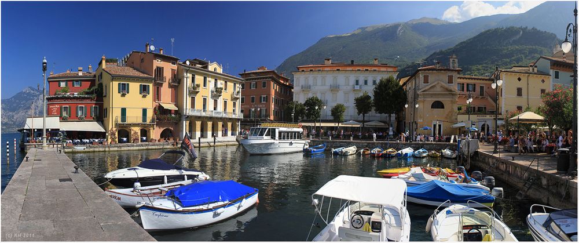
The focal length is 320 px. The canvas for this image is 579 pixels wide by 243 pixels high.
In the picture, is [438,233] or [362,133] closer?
[438,233]

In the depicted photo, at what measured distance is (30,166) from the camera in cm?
1644

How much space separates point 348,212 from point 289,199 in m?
6.23

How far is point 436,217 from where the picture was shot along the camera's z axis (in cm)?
1009

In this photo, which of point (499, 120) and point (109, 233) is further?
point (499, 120)

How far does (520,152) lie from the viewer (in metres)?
23.2

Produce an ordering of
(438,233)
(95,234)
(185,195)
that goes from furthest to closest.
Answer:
(185,195) → (438,233) → (95,234)

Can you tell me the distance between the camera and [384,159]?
33750 millimetres

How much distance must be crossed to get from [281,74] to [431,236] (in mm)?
62064

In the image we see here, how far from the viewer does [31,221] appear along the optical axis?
7.52 m

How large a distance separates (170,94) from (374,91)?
31129 millimetres

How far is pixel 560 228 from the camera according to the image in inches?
309

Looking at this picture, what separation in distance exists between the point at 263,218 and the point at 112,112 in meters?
34.3

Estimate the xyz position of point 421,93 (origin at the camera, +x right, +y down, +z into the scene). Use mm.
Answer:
(18545, -3994, 44594)

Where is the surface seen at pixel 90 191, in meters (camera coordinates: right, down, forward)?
(-6.79, 2.36, 10.78)

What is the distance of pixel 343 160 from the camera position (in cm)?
3278

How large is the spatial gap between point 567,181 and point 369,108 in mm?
41287

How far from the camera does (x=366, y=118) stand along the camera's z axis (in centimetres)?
5875

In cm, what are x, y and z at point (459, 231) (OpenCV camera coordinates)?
(460, 298, 857)

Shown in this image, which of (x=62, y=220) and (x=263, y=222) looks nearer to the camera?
(x=62, y=220)

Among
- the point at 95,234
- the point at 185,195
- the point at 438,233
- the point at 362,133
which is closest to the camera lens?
the point at 95,234

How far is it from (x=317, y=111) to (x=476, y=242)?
4705 cm

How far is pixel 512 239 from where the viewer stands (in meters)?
8.33
